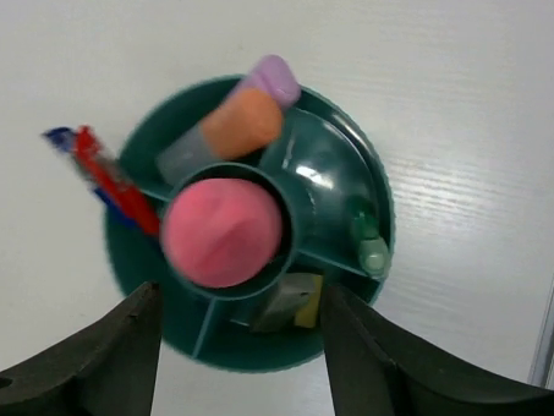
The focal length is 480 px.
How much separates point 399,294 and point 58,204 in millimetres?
256

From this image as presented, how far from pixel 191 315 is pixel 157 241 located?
0.050m

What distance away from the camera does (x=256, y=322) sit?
0.280 metres

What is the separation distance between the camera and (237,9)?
1.074 ft

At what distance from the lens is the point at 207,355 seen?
24.7 centimetres

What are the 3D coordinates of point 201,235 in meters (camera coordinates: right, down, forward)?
(-0.028, 0.010, 0.173)

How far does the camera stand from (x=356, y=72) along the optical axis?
1.041 ft

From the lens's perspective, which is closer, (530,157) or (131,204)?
(131,204)

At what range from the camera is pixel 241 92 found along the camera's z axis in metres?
0.196

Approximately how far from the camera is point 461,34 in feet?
1.006

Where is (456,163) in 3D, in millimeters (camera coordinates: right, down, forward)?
(113, -28, 310)

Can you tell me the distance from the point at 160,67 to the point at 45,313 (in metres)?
0.207

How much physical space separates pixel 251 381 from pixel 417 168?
18.5 centimetres

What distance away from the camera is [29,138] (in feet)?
1.168

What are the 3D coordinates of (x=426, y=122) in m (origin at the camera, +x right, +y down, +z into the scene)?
(0.094, -0.054, 0.312)

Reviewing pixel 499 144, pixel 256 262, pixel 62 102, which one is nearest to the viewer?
pixel 256 262

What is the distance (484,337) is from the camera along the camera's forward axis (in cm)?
31.3

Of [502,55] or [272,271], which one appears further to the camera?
[502,55]

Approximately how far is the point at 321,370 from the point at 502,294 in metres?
0.128

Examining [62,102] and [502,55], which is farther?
[62,102]

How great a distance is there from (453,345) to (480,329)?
2.0cm

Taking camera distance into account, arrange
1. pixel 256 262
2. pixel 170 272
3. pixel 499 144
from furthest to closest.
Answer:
pixel 499 144
pixel 170 272
pixel 256 262

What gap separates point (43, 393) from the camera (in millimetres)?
65
